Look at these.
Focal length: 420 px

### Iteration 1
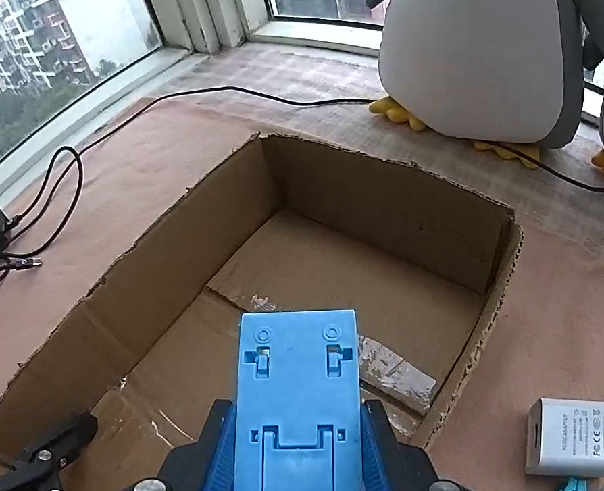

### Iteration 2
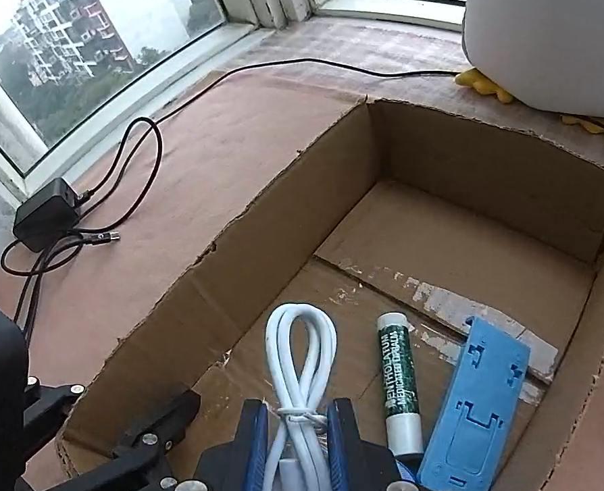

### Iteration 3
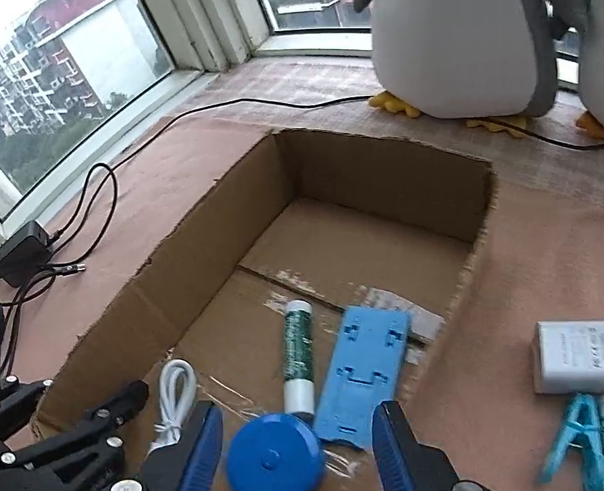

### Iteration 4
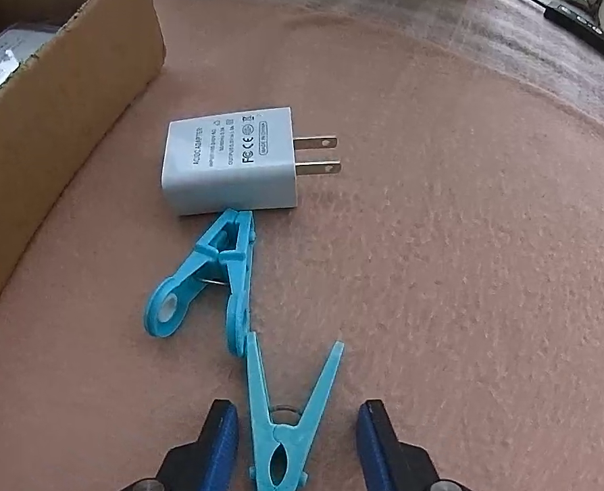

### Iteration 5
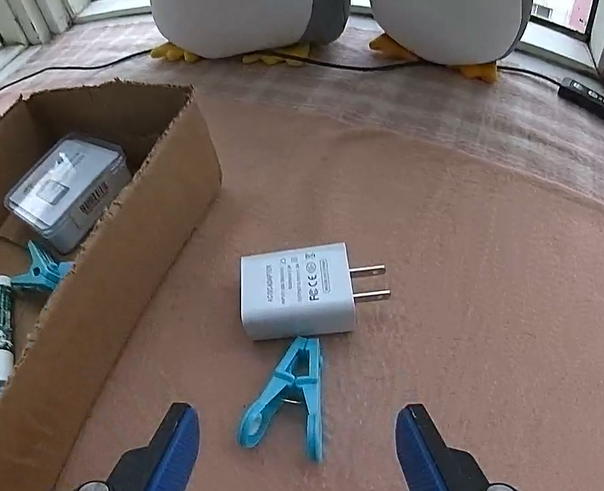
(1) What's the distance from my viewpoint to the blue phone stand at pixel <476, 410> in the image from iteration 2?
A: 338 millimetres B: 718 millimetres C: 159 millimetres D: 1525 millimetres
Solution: C
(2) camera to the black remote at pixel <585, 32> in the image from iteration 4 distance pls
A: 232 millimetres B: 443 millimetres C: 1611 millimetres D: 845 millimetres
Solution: A
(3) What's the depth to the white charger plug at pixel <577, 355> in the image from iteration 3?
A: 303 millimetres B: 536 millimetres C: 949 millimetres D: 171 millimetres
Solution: D
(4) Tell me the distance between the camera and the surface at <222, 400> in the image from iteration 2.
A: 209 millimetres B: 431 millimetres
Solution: A
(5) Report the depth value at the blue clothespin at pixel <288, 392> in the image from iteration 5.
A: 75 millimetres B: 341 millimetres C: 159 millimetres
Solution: C
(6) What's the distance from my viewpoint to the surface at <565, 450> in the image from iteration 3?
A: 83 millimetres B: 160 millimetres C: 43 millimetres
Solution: B
